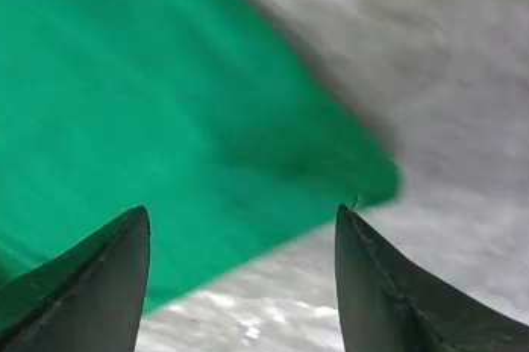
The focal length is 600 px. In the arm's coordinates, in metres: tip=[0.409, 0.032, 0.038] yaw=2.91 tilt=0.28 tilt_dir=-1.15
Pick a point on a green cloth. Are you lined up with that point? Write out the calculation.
Green cloth: at (11, 59)
Spot straight below the gripper: (257, 161)
Gap right in the image ~ -0.068 m
Gap up in the image ~ 0.026 m
Image right, in the arm's axes = (cos(yaw), sin(yaw)) = (cos(2.91), sin(2.91)) = (-0.973, 0.230)
Image up, in the arm's axes = (-sin(yaw), cos(yaw)) = (-0.230, -0.973)
Move = gap right * image right + gap up * image up = -0.068 * (-0.973, 0.230) + 0.026 * (-0.230, -0.973) = (0.060, -0.041) m
Target = tip + move = (0.409, 0.032) + (0.060, -0.041) = (0.469, -0.009) m
Length of the move = sqrt(0.060**2 + (-0.041)**2) = 0.073 m
Lined up (within 0.02 m)? 0.073 >= 0.02, so no
